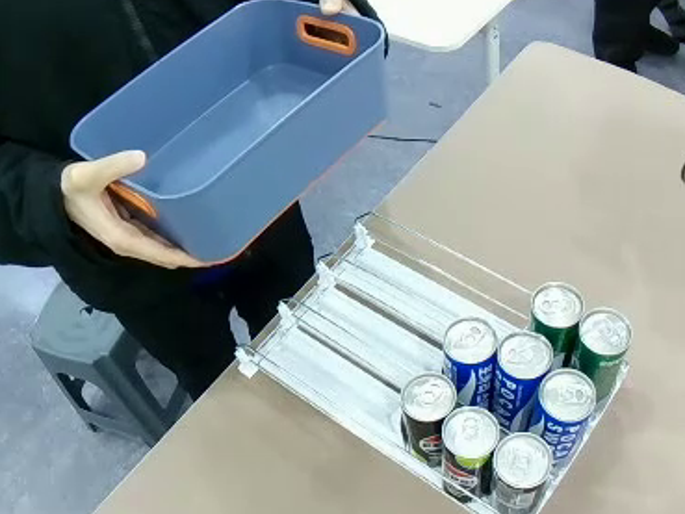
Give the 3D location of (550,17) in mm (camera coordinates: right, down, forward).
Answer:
(899, -1037, 2666)

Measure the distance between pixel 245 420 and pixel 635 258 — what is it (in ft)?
1.722

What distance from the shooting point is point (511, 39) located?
2593 millimetres

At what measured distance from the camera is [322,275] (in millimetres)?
837

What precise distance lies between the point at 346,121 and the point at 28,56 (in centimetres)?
32.4

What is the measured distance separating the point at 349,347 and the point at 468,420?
23.0 centimetres

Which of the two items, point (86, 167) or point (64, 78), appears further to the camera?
point (64, 78)

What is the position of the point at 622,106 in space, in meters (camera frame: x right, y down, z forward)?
(0.441, -0.243, 0.975)

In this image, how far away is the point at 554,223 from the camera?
854 mm

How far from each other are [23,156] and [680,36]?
2.661 meters

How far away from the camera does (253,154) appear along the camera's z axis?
53.5cm

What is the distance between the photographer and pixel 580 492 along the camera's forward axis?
63.6cm

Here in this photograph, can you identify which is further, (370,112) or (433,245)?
(433,245)

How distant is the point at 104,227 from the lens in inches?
22.04

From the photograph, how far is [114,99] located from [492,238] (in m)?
0.495

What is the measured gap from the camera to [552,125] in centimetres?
96.8

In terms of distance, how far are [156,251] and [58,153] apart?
0.672ft

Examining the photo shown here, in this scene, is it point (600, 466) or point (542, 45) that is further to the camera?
point (542, 45)

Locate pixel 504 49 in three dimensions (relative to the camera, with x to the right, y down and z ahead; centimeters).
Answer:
(65.3, -83.9, 255.3)

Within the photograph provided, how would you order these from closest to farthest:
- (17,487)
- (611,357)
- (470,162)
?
(611,357)
(470,162)
(17,487)

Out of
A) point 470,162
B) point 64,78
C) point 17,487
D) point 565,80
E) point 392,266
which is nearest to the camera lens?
point 64,78

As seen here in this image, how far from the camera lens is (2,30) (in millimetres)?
574

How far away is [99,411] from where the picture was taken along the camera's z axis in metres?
1.717
